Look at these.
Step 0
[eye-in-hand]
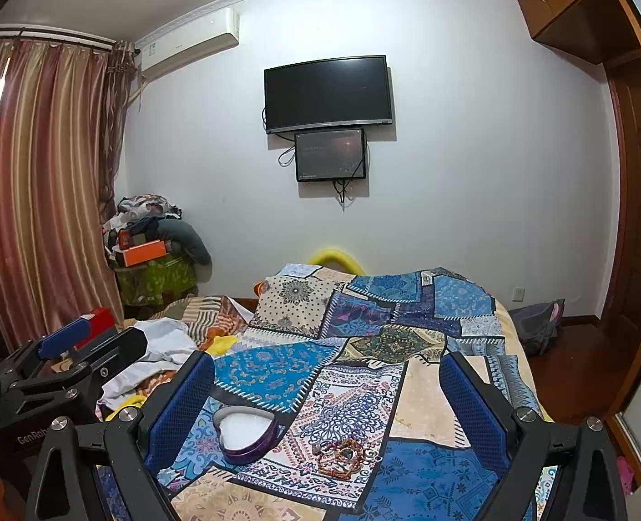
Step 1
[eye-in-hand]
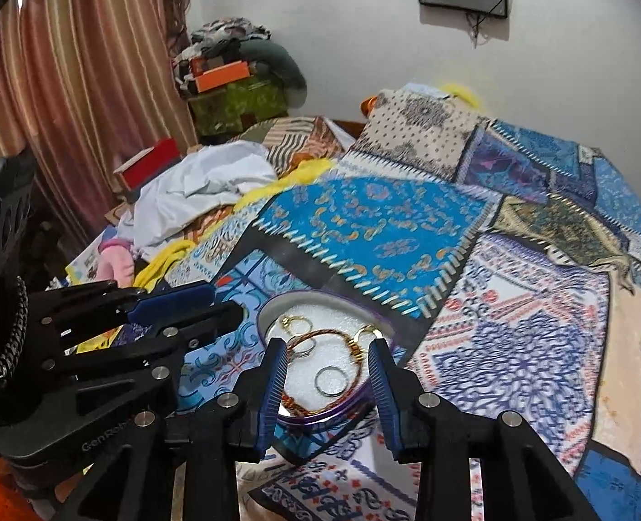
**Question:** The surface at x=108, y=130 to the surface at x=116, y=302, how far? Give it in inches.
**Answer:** 67.9 inches

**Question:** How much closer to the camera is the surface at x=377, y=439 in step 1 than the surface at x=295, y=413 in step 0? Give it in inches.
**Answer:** 11.3 inches

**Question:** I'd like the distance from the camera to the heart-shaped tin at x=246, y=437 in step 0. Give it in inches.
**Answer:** 13.3 inches

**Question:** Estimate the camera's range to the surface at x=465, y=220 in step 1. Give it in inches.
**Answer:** 12.1 inches

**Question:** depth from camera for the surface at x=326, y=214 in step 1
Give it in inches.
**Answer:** 11.9 inches

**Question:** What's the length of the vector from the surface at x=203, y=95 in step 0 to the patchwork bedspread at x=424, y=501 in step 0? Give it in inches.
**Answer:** 87.5 inches

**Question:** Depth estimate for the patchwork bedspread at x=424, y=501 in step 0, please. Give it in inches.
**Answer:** 7.3 inches

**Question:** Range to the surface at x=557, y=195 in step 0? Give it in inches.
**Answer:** 50.5 inches

